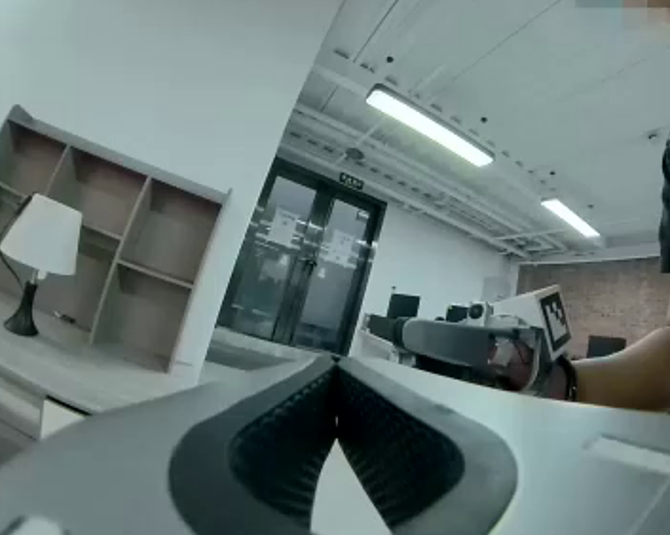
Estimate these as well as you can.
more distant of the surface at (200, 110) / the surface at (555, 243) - The surface at (555, 243).
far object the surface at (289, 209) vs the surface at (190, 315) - The surface at (289, 209).
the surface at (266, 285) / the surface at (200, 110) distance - 2.9 meters.
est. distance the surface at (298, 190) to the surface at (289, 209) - 0.3 meters.
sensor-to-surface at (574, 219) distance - 2.7 meters.
